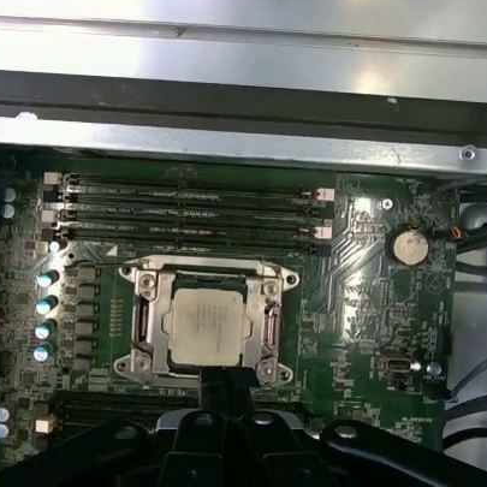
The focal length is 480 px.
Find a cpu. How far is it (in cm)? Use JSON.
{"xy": [209, 325], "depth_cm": 26.9}
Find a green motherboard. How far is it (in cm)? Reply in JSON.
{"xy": [378, 308], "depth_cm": 27.9}
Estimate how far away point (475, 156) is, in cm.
12.6
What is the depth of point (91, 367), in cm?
27.4
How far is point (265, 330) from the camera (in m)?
0.27
